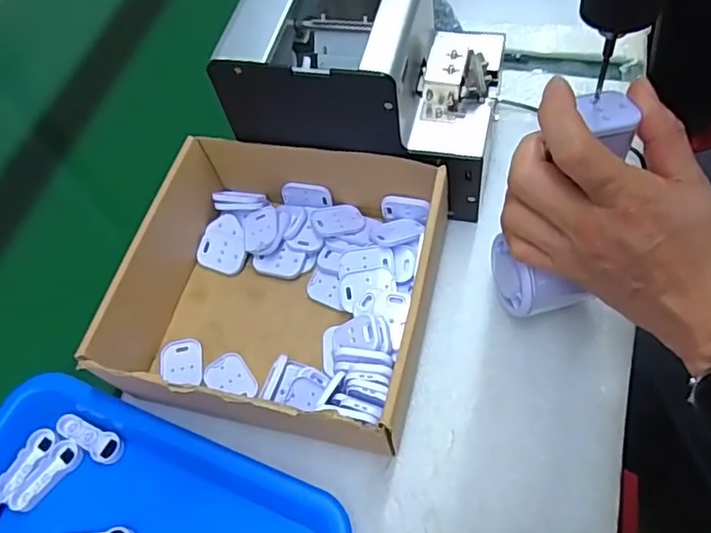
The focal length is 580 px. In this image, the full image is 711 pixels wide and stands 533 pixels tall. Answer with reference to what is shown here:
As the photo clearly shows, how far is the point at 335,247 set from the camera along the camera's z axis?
439mm

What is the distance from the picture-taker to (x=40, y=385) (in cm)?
38.9

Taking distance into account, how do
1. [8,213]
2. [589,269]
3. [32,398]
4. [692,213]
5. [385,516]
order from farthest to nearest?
[8,213] → [32,398] → [385,516] → [589,269] → [692,213]

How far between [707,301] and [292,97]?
27.2 centimetres

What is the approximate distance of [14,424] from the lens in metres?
0.385

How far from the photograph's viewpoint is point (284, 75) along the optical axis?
14.65 inches

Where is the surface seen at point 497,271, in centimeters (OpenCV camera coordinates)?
(10.0, 0.3, 40.6)

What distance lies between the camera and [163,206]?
41.1 centimetres

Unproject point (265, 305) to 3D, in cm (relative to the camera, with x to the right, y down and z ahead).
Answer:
(-6.7, 2.9, 43.3)

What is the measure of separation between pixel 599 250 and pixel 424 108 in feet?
0.567

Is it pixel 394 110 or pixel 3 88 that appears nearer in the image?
pixel 394 110

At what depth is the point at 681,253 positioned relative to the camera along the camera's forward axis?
0.286 m

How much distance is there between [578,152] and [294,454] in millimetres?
252

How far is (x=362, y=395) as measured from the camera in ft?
1.142

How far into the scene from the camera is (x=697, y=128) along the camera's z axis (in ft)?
3.963

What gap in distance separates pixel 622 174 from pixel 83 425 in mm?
368

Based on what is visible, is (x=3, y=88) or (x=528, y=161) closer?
(x=528, y=161)

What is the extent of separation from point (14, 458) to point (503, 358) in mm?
332

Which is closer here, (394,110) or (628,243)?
(628,243)

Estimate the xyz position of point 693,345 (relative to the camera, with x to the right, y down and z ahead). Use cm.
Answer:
(17.9, 4.2, 30.1)

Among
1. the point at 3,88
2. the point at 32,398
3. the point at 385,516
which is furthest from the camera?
the point at 3,88

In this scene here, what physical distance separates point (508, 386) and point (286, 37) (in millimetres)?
277

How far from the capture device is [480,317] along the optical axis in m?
0.408
